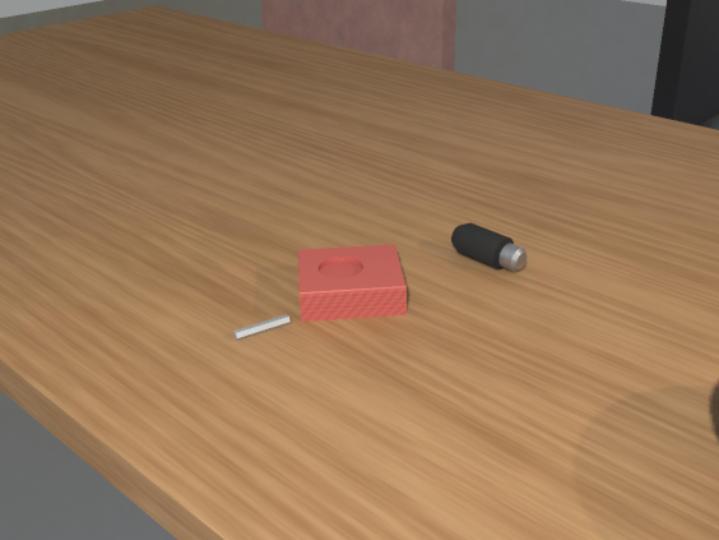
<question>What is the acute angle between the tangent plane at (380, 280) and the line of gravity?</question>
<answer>~90 deg.</answer>
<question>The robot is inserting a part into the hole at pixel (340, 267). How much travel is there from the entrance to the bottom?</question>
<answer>~3 millimeters.</answer>
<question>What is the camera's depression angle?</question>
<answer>~29 deg.</answer>
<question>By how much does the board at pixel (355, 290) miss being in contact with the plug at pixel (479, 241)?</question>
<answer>~43 millimeters.</answer>
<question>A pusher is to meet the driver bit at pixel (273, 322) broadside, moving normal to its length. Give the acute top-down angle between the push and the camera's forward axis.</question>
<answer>~30 deg.</answer>
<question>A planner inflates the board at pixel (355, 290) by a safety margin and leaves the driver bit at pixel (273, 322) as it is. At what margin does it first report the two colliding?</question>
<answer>~6 millimeters.</answer>
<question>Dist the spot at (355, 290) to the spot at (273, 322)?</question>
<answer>~50 millimeters.</answer>
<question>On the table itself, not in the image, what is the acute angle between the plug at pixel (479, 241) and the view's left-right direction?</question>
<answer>~46 deg.</answer>
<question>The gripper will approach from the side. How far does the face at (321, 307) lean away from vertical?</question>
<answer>~0 deg.</answer>
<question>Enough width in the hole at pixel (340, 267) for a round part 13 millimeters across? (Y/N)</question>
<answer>Y.</answer>
